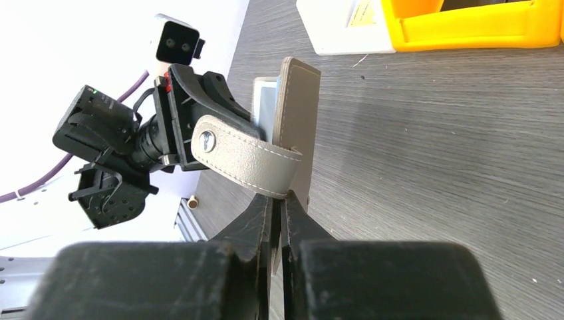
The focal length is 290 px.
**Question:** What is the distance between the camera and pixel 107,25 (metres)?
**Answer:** 0.602 metres

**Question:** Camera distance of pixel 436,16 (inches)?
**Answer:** 8.6 inches

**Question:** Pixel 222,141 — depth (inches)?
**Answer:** 4.8 inches

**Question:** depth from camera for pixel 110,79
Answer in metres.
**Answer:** 0.632 metres

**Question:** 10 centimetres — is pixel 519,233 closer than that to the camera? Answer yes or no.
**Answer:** no

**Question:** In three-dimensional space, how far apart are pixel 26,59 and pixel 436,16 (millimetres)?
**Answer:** 709 millimetres

